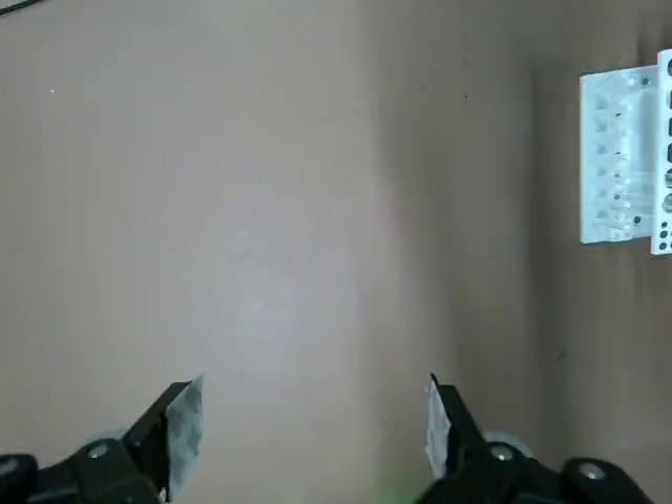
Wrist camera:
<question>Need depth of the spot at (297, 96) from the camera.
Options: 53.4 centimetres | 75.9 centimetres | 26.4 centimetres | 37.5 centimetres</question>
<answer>53.4 centimetres</answer>
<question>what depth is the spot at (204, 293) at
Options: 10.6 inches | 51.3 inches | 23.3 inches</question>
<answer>23.3 inches</answer>
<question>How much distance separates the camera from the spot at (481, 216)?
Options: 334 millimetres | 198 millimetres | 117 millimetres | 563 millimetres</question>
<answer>563 millimetres</answer>
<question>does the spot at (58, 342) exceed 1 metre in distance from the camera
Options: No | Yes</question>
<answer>No</answer>
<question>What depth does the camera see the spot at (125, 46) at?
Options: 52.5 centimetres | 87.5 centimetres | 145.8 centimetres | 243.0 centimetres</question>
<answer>52.5 centimetres</answer>
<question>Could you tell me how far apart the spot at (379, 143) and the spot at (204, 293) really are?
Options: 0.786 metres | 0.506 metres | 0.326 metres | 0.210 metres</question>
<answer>0.326 metres</answer>
